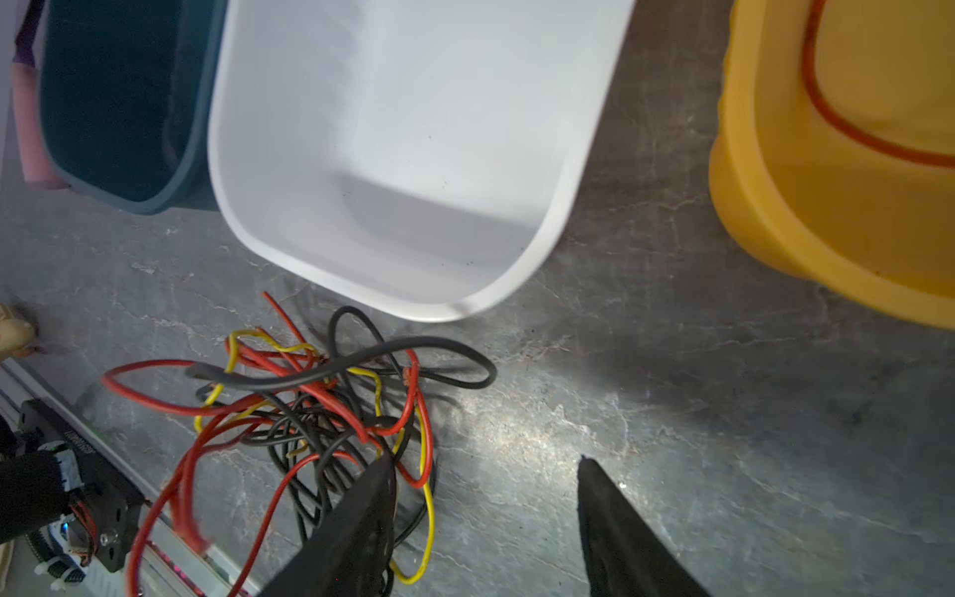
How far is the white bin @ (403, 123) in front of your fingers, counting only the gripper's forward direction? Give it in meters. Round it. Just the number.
0.14
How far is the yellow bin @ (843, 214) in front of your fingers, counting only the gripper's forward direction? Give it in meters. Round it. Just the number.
0.06
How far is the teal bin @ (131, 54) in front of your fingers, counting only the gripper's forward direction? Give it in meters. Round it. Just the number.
0.21
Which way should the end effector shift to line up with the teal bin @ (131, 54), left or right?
left
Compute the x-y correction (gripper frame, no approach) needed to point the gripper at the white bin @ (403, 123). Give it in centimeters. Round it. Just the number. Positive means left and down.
4, -8
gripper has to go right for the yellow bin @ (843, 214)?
Yes.
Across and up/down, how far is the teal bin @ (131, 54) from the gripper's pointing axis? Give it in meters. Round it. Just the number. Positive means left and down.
0.24, -0.12
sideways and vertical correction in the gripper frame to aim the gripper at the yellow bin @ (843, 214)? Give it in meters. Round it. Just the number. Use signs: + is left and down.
-0.13, -0.05
